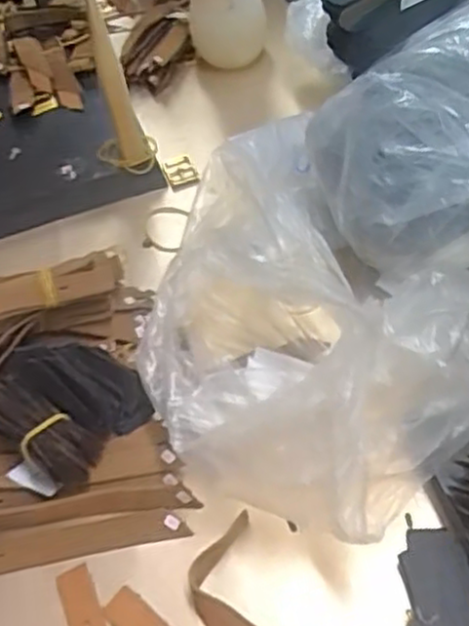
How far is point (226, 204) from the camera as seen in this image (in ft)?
1.680

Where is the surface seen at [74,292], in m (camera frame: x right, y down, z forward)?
(-0.099, -0.015, 0.462)

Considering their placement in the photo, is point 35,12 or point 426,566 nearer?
point 426,566

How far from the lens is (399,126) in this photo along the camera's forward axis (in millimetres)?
422

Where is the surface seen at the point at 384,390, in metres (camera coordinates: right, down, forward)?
(0.078, 0.039, 0.374)

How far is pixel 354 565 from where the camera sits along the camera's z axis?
1.309 ft

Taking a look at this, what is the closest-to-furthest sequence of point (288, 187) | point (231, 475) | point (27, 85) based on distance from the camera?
point (231, 475)
point (288, 187)
point (27, 85)

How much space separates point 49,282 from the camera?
1.512 feet

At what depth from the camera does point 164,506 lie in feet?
1.354

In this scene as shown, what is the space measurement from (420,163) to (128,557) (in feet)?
0.892

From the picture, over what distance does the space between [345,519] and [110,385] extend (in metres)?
0.159

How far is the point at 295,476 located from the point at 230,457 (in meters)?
0.036

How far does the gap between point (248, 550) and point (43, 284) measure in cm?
20.0

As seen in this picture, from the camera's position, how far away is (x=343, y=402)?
34.7 cm

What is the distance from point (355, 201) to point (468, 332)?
108 millimetres

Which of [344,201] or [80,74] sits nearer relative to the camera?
[344,201]

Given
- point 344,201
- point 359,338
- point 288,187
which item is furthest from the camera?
point 288,187

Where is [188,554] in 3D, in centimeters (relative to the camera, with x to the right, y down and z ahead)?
(-2.2, 12.4, 40.1)

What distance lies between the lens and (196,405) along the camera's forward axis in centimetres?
40.0

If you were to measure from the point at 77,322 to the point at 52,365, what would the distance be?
53 mm

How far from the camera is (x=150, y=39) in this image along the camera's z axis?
620 mm

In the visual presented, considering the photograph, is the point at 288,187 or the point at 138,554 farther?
the point at 288,187

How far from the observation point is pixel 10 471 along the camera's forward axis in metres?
0.428
